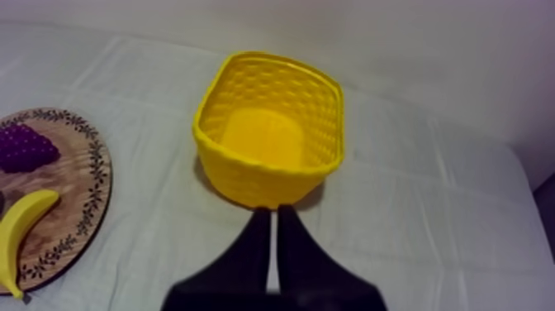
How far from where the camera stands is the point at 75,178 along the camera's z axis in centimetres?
36.9

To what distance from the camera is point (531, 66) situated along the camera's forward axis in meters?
0.567

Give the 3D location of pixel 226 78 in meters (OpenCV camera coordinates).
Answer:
(-0.088, -0.114, 0.458)

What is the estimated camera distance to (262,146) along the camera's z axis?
0.492m

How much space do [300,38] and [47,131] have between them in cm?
48.8

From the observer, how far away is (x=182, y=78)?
54.8 centimetres

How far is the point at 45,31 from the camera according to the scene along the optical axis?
54.9 centimetres

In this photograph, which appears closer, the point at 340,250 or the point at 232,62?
the point at 340,250

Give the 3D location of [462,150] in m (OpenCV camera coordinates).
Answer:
(0.392, -0.014, 0.637)

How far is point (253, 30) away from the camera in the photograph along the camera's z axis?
1.948 ft

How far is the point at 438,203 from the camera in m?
0.516

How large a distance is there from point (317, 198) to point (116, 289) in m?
0.297

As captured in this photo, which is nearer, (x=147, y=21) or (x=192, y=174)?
(x=192, y=174)

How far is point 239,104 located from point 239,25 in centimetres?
18.7

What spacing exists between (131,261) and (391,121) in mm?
526

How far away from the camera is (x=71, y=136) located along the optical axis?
1.320 feet

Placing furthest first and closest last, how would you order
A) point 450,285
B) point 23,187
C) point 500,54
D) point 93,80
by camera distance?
point 500,54 > point 93,80 > point 450,285 > point 23,187
